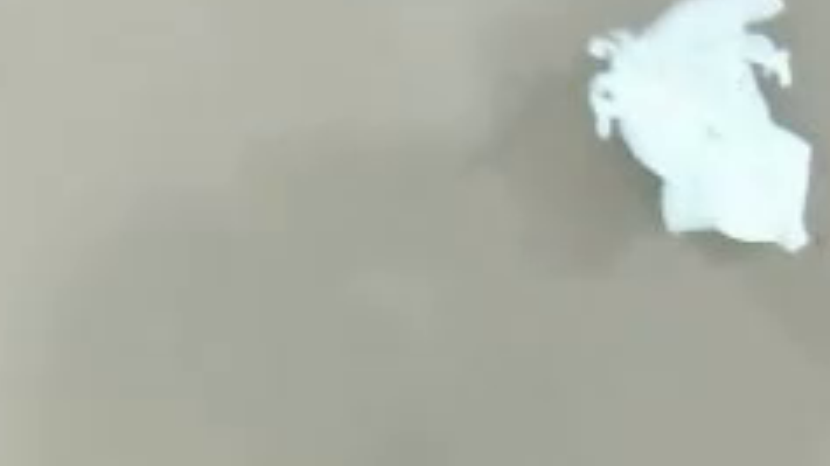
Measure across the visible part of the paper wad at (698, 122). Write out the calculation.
True size ~ 6.6 cm
Opposite edges: (676, 3), (721, 237)
Size in the image = sqrt((721 - 676)**2 + (237 - 3)**2) = 238 px
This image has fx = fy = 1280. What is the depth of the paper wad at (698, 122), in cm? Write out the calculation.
Depth = focal length * true size / size in the image = 1280 * 6.6 / 238 = 35.5 cm
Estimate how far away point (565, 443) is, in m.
0.38
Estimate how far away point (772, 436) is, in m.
0.37
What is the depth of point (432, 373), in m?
0.38
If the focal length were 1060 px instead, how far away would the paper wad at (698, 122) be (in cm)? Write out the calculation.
Depth = focal length * true size / size in the image = 1060 * 6.6 / 238 = 29.4 cm
